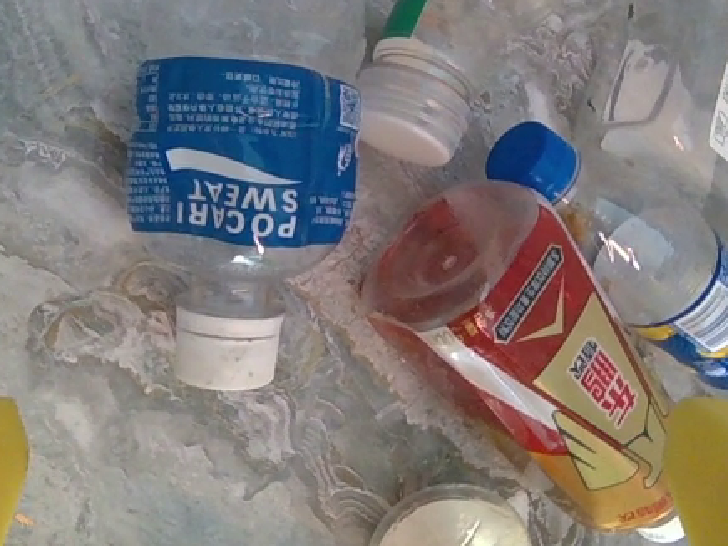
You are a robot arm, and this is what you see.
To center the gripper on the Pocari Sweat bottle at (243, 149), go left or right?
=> Left
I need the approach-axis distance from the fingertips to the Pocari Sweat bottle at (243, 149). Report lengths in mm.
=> ~85 mm
